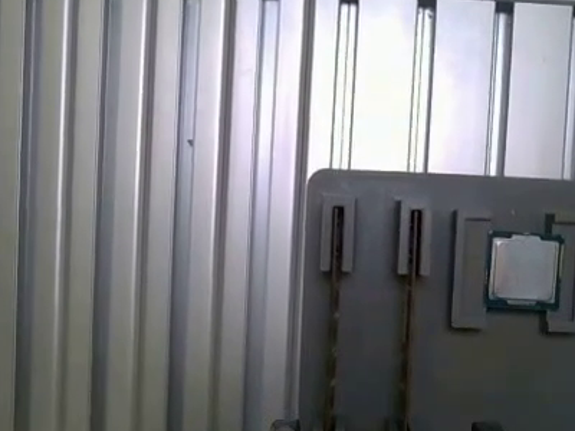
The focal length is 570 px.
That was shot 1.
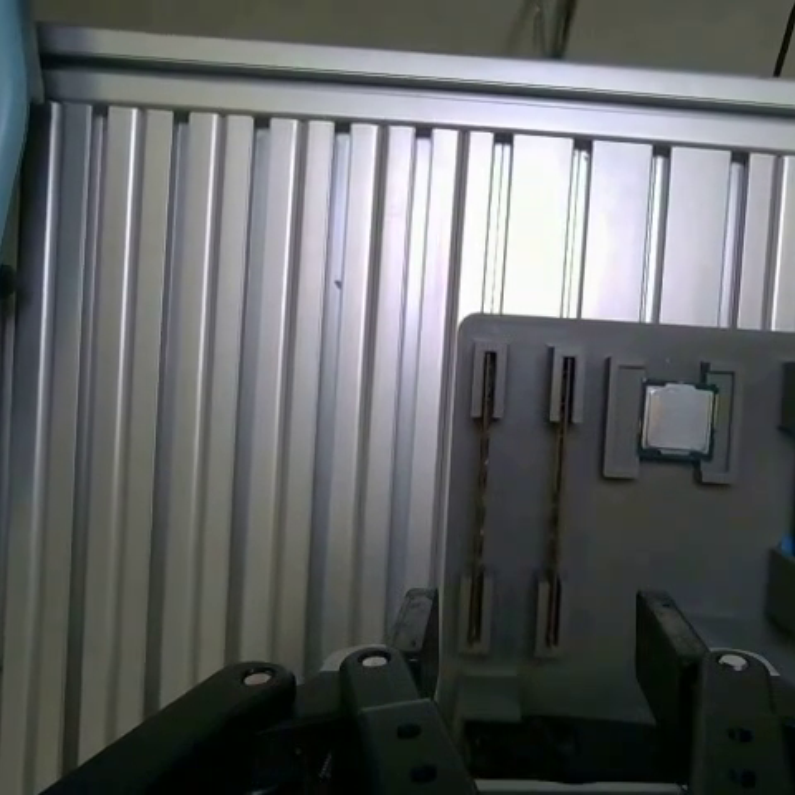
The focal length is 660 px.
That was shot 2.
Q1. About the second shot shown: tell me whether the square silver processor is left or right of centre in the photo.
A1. right

